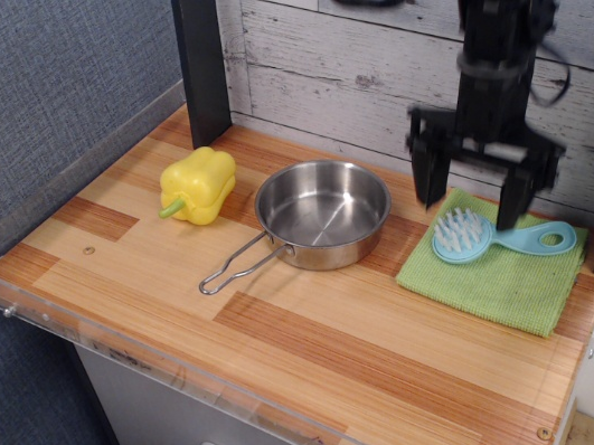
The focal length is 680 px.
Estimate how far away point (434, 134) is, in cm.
43.8
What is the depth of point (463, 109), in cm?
40.7
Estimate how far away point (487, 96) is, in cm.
39.3
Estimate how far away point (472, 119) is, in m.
0.407
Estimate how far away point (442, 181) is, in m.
0.468
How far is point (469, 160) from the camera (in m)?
0.434
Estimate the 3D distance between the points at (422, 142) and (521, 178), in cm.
6.8
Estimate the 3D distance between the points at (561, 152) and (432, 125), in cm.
8.6
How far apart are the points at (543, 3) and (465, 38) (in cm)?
4.3
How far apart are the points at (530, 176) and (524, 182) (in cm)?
0.6
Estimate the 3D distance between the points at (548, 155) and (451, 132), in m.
0.072
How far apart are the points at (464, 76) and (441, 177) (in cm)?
8.5
